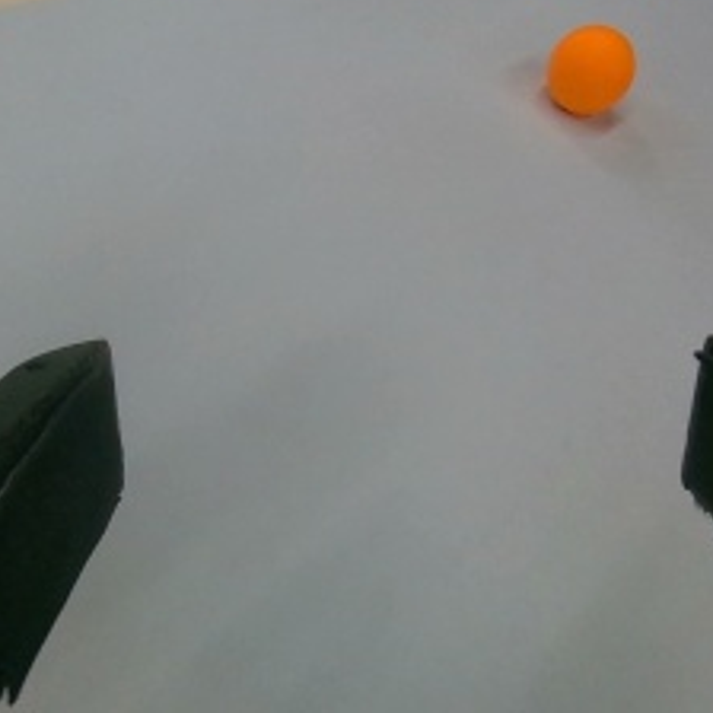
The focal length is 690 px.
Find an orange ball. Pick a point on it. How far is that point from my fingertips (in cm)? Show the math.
Where the fingertips would meet: at (393, 377), depth ≈ 11.4 cm
Orange ball: at (590, 77), depth ≈ 31.5 cm
Forward = object depth - fingertip depth = 31.5 - 11.4 = 20.1 cm
Right of the fingertips ≈ 10.7 cm
Down from the fingertips ≈ -12.4 cm
Straight-line distance = √(forward² + right² + down²) = √(20.1² + 10.7² + (-12.4)²) = 25.9 cm
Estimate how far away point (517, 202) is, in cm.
29.4
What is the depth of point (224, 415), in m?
0.214
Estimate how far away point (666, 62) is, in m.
0.382
